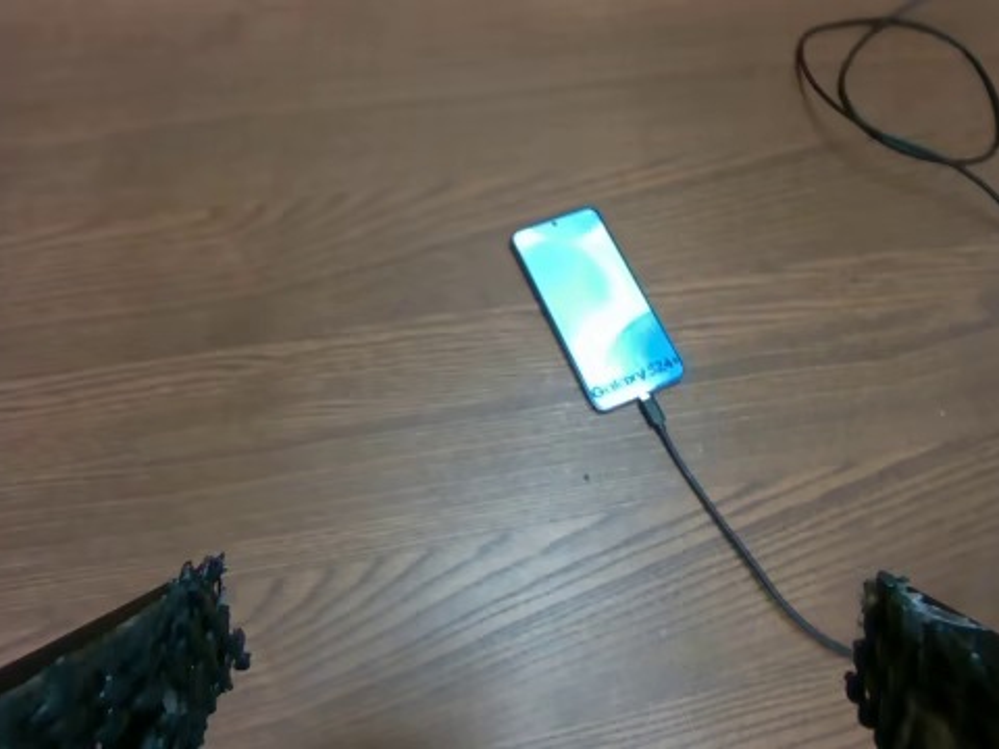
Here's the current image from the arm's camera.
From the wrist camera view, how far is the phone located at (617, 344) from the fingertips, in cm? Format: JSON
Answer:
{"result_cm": 40.7}
